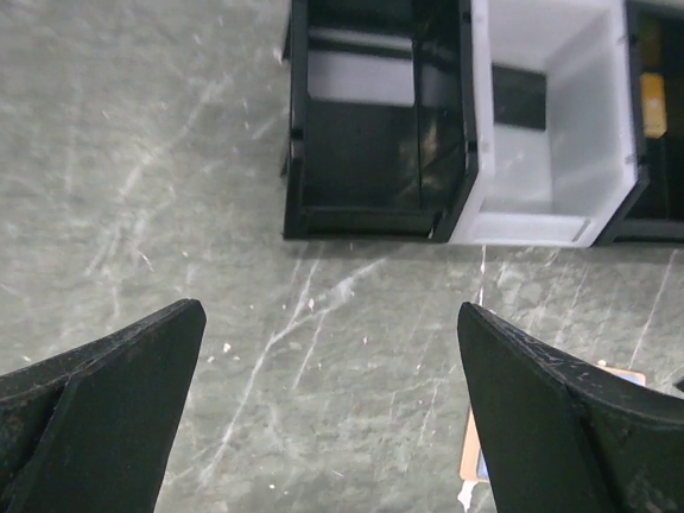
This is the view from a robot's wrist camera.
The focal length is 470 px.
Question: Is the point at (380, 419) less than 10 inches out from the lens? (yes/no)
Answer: no

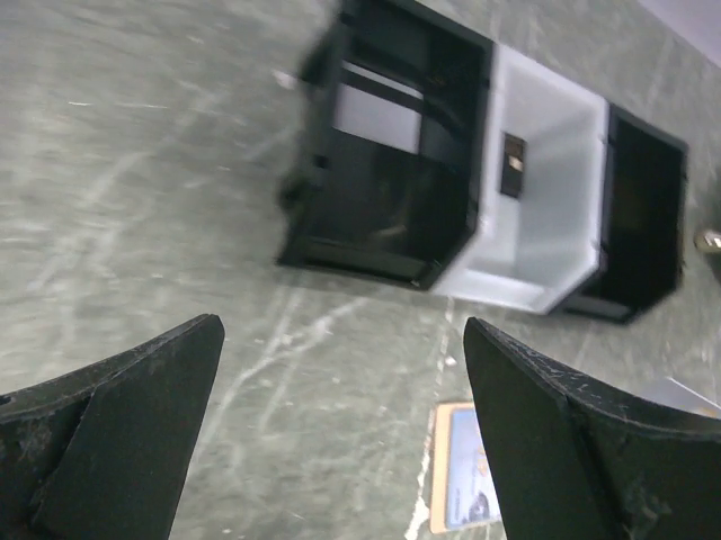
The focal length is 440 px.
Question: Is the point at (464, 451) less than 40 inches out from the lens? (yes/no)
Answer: yes

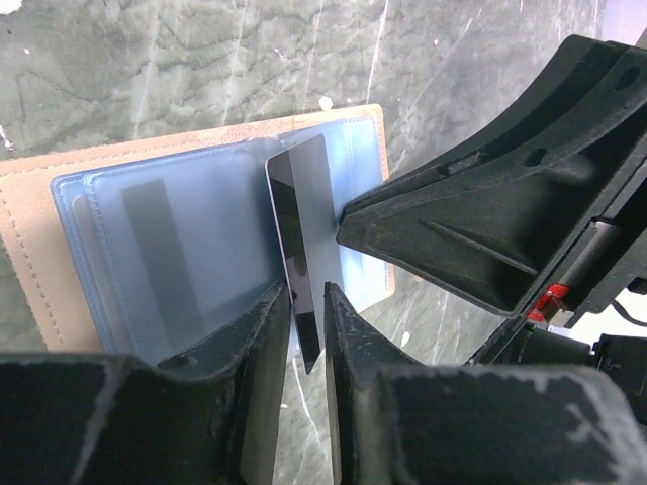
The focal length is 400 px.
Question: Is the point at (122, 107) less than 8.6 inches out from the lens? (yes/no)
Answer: yes

